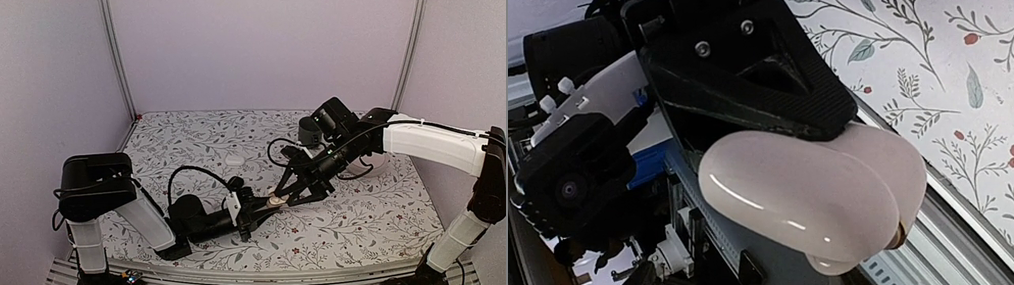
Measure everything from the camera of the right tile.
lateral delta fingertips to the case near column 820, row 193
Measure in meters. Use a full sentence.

I need to move sideways to line up with the case near column 820, row 193, and the move is 0.015 meters right.

